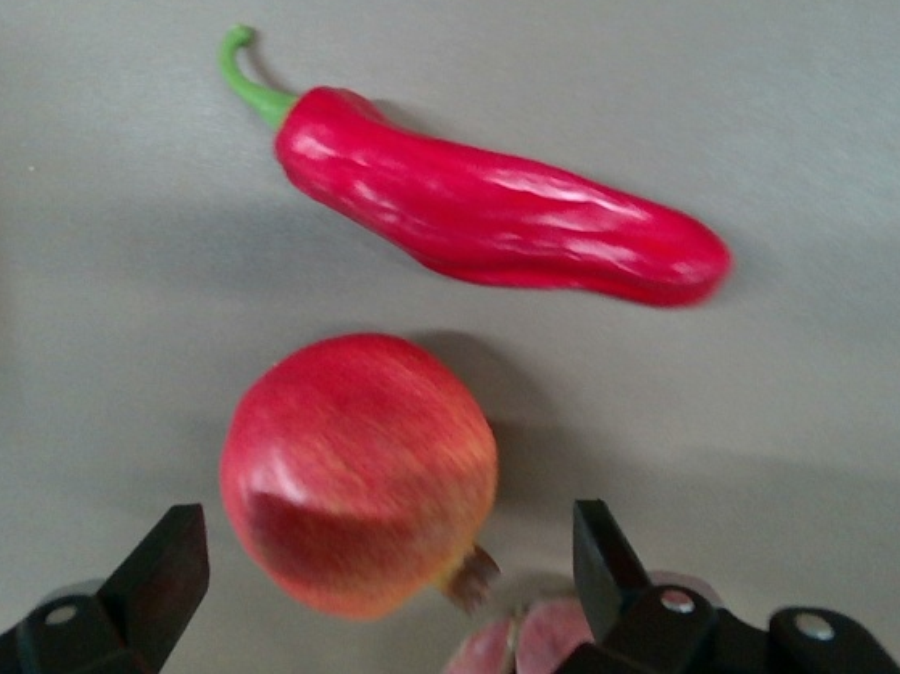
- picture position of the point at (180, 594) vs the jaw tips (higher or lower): lower
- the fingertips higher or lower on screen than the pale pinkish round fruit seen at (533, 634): higher
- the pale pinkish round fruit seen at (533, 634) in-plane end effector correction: right by 4 centimeters, down by 5 centimeters
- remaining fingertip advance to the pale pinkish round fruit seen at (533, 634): 2 centimeters
